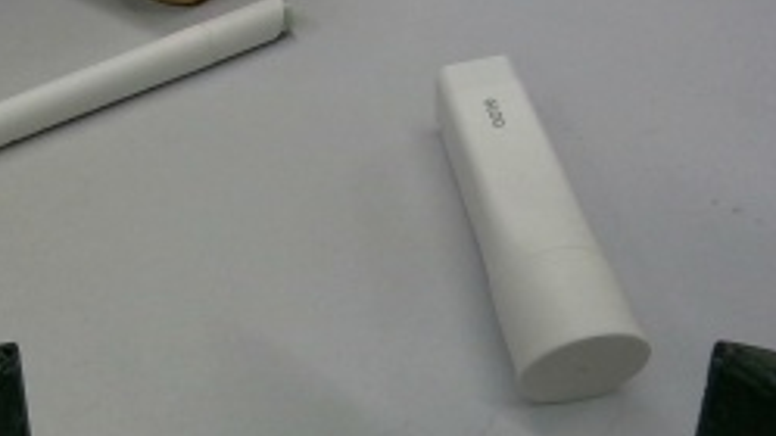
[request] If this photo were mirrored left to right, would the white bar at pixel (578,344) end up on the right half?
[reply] No.
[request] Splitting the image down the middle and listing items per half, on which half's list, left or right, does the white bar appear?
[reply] Right.
